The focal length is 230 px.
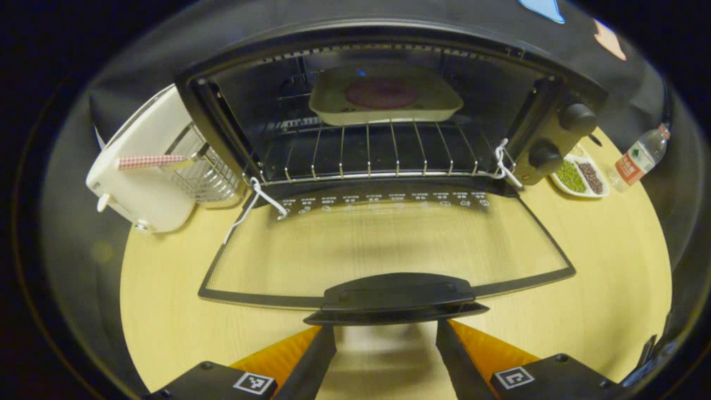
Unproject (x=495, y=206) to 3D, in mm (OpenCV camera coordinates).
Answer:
(156, 4, 219)

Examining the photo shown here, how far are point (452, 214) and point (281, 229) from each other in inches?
7.15

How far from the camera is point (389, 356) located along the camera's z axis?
146 millimetres

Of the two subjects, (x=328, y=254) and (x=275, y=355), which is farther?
(x=328, y=254)

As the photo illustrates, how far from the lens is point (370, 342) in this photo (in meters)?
0.156

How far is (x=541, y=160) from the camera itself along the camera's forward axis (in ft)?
0.537

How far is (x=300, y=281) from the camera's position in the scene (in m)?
0.195

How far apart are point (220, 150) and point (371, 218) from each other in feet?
0.556

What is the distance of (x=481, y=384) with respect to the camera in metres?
0.049

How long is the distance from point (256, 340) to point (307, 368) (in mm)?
123

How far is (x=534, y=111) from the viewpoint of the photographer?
5.24 inches

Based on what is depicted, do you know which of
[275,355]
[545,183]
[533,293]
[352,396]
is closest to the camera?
[275,355]

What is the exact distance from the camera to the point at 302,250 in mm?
214

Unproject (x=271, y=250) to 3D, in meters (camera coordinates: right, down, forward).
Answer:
(-0.088, 0.057, 0.218)

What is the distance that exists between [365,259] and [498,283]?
0.434 feet

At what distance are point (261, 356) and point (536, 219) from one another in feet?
0.984

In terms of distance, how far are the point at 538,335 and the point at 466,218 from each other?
16.7 centimetres

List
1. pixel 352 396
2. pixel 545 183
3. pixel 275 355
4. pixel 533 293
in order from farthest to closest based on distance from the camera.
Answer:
pixel 545 183 → pixel 533 293 → pixel 352 396 → pixel 275 355

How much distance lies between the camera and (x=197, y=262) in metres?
0.224

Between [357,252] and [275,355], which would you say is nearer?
[275,355]

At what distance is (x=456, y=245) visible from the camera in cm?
19.8

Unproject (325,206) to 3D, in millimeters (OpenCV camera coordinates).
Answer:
(-32, 7, 241)

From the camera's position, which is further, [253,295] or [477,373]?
[253,295]
